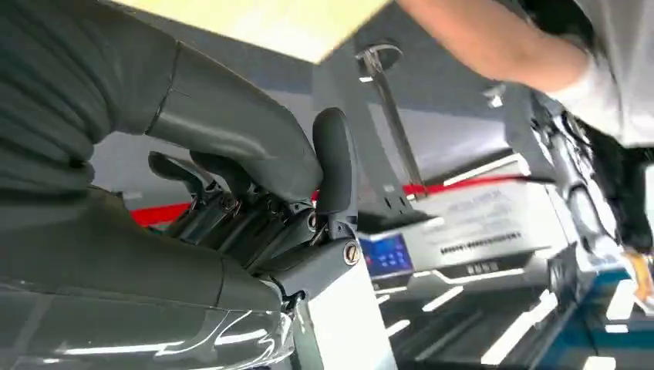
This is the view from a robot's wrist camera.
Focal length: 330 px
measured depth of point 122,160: 233 cm
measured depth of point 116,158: 227 cm
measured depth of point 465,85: 281 cm
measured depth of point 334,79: 141 cm
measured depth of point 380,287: 865 cm
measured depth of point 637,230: 143 cm
